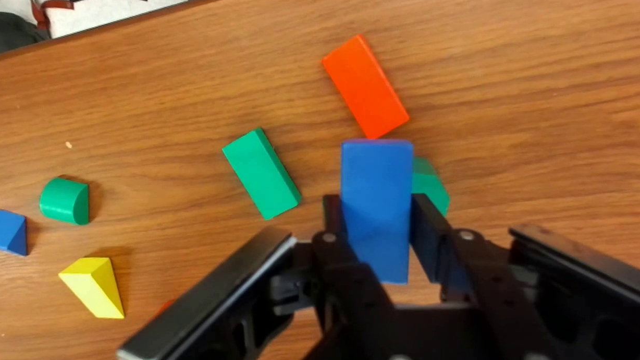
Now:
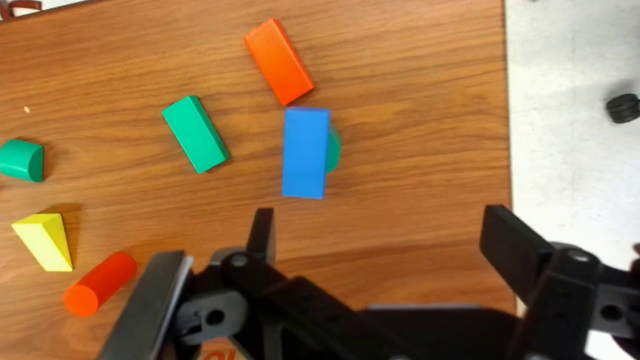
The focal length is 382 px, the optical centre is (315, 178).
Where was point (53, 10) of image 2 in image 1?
[93, 30]
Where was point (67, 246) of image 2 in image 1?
[118, 292]
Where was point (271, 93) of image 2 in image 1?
[352, 124]
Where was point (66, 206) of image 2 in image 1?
[115, 250]
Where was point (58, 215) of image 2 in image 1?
[107, 259]
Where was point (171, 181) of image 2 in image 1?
[231, 224]
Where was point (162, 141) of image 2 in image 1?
[221, 179]
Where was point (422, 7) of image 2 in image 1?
[558, 10]
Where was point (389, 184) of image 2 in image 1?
[498, 231]
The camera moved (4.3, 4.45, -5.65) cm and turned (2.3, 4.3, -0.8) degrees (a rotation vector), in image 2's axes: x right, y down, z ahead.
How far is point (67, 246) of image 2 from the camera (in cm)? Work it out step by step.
In image 1: (118, 292)
Lens distortion: small
Corrected for the turn = (118, 292) rotated by (-2.3, -4.3, 0.8) degrees = (75, 311)
Parallax in y = 311 - 246 = 65 px
Pixels from centre = 311 - 178 = 133 px
Depth = (focal length · move down - pixels from centre · move ahead) / parallax = (382 · 4.45 - 133 · (-5.65)) / 65 = (1699.9 - (-751.45)) / 65 = 2451.35 / 65 = 37.7 cm
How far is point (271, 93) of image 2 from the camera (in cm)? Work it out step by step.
In image 1: (352, 124)
Lens distortion: small
Corrected for the turn = (352, 124) rotated by (-2.3, -4.3, 0.8) degrees = (324, 140)
Parallax in x = 324 - 271 = 53 px
Pixels from centre = 324 - 315 = 9 px
Depth = (focal length · move right - pixels from centre · move ahead) / parallax = (382 · 4.3 - 9 · (-5.65)) / 53 = (1642.6 - (-50.85)) / 53 = 1693.45 / 53 = 32.0 cm
